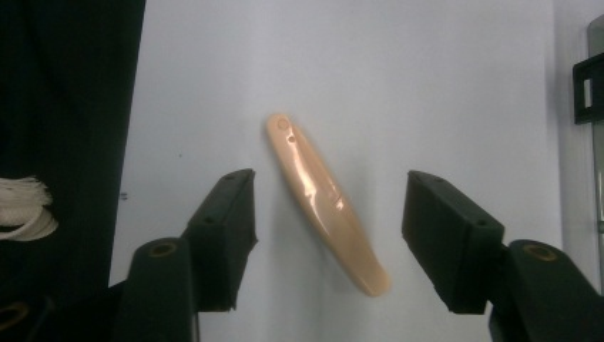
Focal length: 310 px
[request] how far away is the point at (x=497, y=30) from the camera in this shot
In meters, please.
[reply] 0.143
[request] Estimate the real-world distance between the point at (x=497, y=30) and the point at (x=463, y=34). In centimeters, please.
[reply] 1.7
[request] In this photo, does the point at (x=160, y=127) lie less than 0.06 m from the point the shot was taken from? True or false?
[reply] false
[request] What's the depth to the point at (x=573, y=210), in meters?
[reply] 0.137
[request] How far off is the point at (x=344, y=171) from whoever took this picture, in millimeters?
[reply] 131
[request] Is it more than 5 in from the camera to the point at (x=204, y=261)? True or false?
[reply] false
